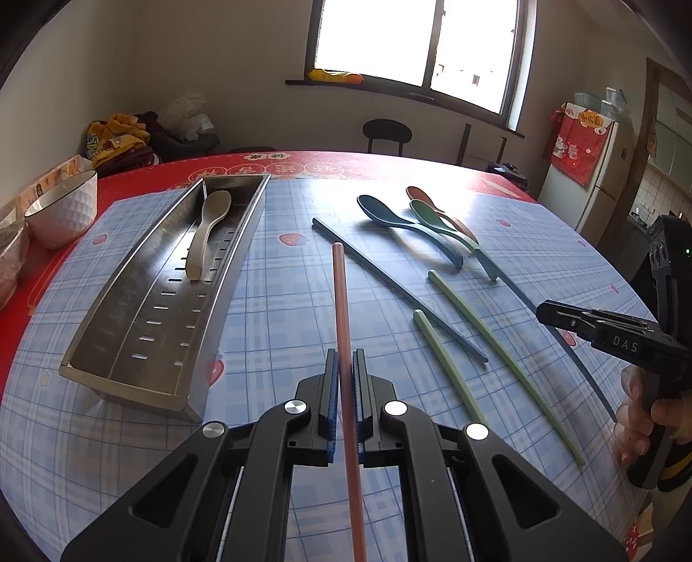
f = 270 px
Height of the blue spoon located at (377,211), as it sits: 19 millimeters
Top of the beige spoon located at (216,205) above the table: 22 millimeters
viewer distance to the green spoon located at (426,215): 319 millimeters
